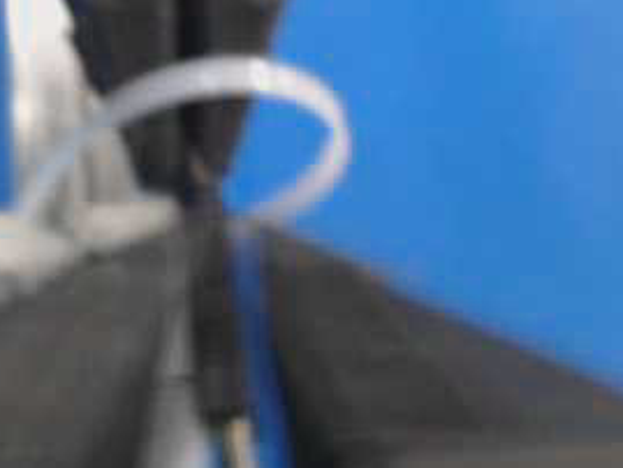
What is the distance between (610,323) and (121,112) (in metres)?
0.13

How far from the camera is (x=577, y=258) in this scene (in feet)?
0.97

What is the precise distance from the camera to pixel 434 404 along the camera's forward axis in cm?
8.6

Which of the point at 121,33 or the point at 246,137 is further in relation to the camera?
the point at 246,137

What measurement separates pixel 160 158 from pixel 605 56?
0.510 feet

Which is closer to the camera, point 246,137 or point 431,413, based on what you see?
point 431,413

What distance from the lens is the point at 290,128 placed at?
0.30 m

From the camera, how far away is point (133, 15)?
18.3cm

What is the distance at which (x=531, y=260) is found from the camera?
29.5cm

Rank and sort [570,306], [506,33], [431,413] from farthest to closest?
[506,33]
[570,306]
[431,413]

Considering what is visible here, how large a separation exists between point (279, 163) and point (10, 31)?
60 millimetres

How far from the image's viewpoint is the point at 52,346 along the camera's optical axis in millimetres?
100

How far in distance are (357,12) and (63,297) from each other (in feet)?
0.71

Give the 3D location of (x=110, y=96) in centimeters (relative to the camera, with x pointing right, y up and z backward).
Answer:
(-2.6, 1.8, -19.1)

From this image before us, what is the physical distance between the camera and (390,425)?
0.08 metres

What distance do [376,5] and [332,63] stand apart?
0.02 m

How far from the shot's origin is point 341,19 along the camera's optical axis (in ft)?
1.05

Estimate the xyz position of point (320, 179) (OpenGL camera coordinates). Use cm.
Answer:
(0.1, 0.8, -22.5)

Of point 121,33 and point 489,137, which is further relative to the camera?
point 489,137

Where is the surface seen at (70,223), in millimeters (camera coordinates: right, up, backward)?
(-39, 2, -239)

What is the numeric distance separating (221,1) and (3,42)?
131 mm

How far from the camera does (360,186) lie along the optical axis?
0.30 m

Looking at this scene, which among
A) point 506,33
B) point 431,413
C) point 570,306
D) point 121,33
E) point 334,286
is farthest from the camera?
point 506,33
